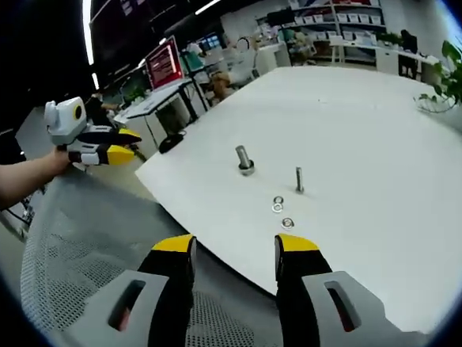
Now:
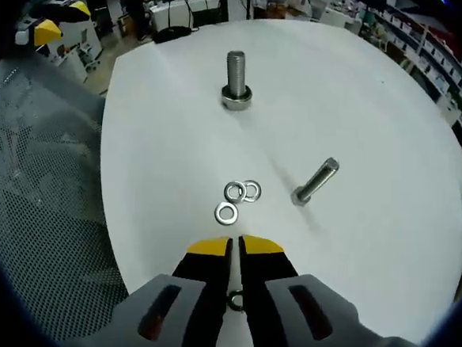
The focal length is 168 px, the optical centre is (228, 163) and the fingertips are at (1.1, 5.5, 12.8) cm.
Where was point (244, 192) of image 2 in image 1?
[279, 204]
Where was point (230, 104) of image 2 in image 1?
[246, 172]
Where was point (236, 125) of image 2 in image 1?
[253, 180]
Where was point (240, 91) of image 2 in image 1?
[248, 164]
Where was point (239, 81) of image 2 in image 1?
[246, 160]
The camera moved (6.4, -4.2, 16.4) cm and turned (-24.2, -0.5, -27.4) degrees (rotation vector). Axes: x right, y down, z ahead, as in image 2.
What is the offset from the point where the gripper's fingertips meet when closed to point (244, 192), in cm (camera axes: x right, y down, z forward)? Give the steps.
Match in image 1: (279, 204)
Lens distortion: too large to triangulate
Estimated depth ≈ 14.0 cm
Right of the camera = (x - centre x) × depth / focal length = (244 - 228) × 14.0 / 168 = 1.3 cm
Down from the camera = (y - centre y) × depth / focal length = (192 - 163) × 14.0 / 168 = 2.4 cm
Offset = (right, down, depth) - fingertips = (1.3, 2.4, 14.0) - (1.1, 5.5, 12.8) = (0.2, -3.1, 1.2) cm
Would the fingertips close on that exact spot? no
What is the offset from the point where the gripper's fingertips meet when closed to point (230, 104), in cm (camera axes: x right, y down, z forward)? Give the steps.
Match in image 1: (246, 172)
Lens distortion: small
Corrected for the turn = (246, 172) rotated by (24.2, 0.5, 27.4) degrees = (260, 109)
Shift in x = 260 - 230 = 30 px
Pixels from centre = 260 - 228 = 32 px
Depth = (focal length × move right - pixels from centre × move ahead) / shift = (168 × 6.4 - 32 × 16.4) / 30 = (1075.2 - 524.8) / 30 = 550.4 / 30 = 18.3 cm
Right of the camera ≈ 0.3 cm
Down from the camera ≈ -6.6 cm
Offset = (right, down, depth) - fingertips = (0.3, -6.6, 18.3) - (1.1, 5.5, 12.8) = (-0.8, -12.1, 5.5) cm
Would the fingertips close on that exact spot? no
